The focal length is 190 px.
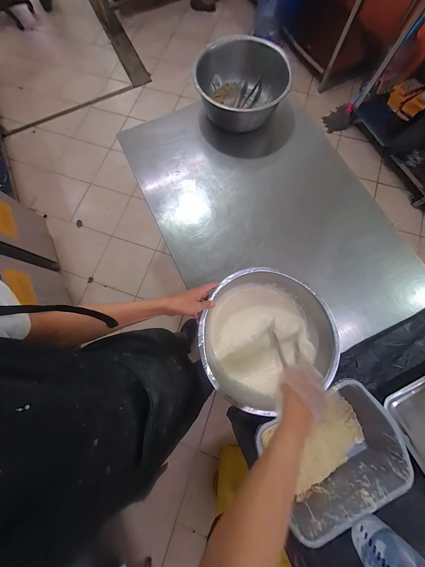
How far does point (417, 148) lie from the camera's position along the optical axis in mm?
1462

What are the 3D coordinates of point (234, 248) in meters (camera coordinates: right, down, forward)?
(0.084, -0.136, 0.727)

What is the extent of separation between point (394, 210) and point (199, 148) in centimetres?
190.1

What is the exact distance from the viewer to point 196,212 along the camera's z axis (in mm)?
747

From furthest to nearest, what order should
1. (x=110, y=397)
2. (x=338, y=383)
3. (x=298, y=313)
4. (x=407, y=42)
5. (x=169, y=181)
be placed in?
(x=407, y=42) → (x=169, y=181) → (x=298, y=313) → (x=338, y=383) → (x=110, y=397)

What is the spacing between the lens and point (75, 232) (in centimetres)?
167.1

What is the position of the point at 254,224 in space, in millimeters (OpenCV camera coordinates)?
(167, -237, 758)

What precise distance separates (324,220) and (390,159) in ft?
5.241

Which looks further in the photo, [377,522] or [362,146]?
[362,146]

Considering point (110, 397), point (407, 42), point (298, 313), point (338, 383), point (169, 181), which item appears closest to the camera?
point (110, 397)

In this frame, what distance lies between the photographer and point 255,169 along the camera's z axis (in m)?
0.770

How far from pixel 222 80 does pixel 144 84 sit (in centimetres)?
177.2

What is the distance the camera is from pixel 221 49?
746 mm

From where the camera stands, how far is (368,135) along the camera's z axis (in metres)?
1.674

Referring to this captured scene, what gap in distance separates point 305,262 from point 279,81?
725mm

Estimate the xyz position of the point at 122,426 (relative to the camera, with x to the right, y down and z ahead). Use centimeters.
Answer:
(-13.6, 21.6, 29.7)

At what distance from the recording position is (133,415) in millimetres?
332

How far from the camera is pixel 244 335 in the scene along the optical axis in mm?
621

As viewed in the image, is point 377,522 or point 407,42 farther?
point 407,42

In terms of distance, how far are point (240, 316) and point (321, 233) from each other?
473 millimetres

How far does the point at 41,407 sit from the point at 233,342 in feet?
1.565

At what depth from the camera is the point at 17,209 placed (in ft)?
4.241

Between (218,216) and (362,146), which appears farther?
(362,146)
